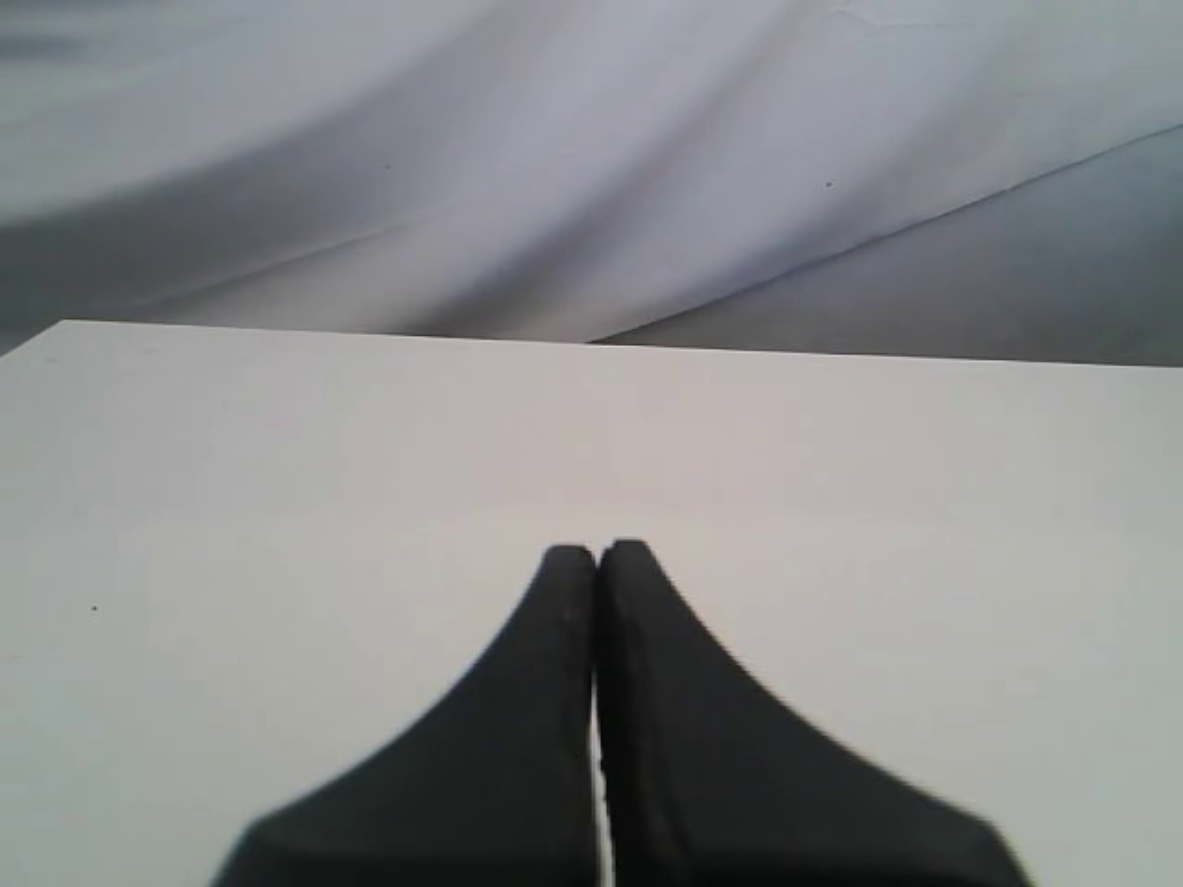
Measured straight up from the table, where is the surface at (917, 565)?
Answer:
0.0in
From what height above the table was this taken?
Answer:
10.9in
